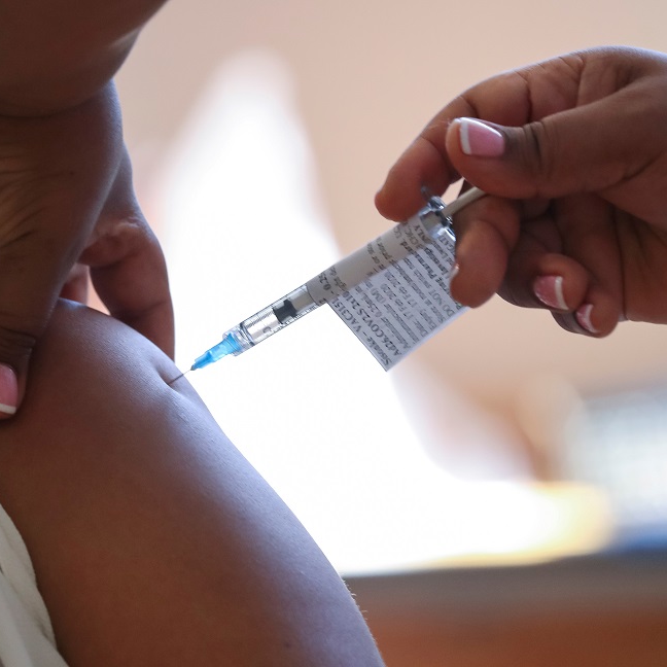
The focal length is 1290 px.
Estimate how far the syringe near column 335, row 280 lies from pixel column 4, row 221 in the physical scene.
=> 8.8 centimeters
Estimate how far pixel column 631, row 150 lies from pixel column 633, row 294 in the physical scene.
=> 5.8 centimeters
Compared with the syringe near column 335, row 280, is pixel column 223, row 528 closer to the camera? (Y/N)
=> Y
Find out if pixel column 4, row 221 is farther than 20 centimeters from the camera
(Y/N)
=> Y
